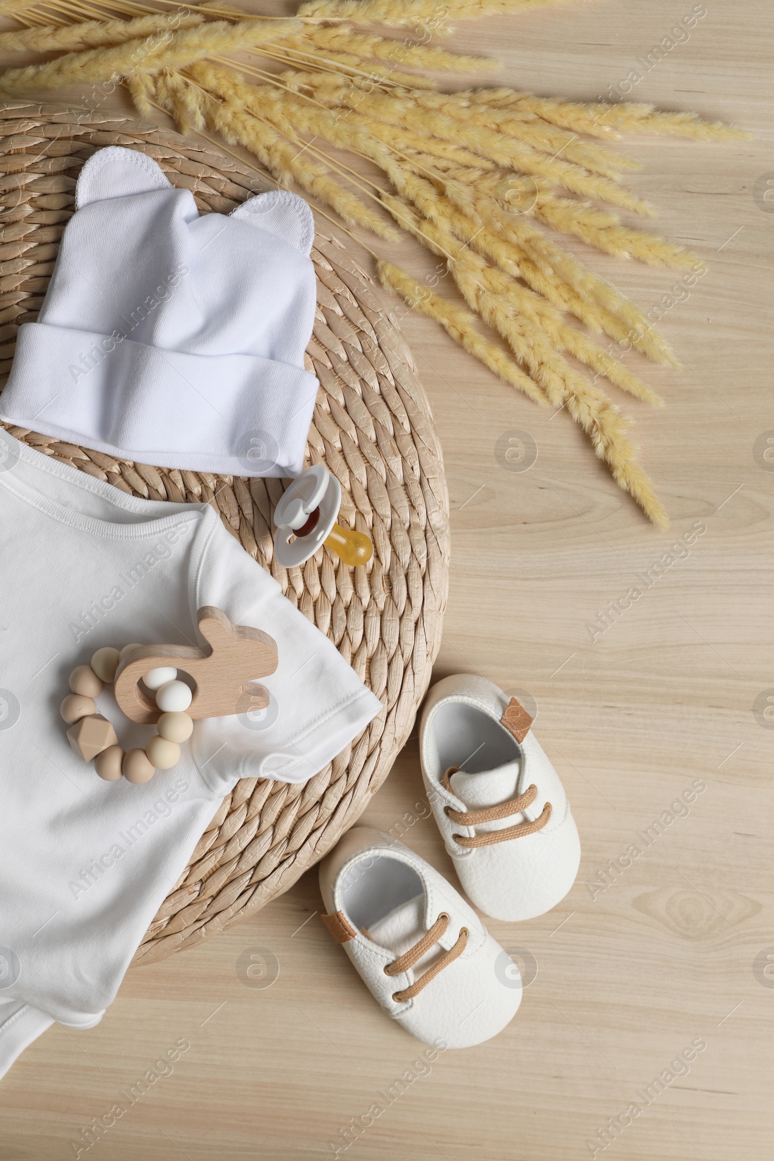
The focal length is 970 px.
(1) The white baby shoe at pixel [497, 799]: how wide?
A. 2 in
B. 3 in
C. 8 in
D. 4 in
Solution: B
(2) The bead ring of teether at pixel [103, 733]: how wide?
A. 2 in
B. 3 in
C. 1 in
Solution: A
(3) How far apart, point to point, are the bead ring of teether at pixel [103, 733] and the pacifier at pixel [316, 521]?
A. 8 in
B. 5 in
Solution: B
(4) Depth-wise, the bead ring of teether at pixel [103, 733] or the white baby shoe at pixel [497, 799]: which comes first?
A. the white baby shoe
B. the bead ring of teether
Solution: B
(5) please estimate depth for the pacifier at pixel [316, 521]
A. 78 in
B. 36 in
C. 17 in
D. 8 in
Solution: C
